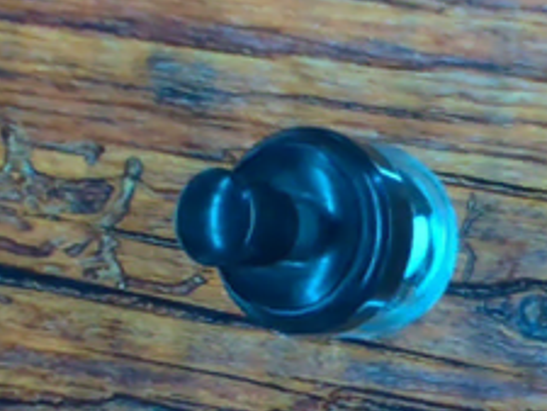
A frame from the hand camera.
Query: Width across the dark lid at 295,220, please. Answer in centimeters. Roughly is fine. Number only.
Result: 6
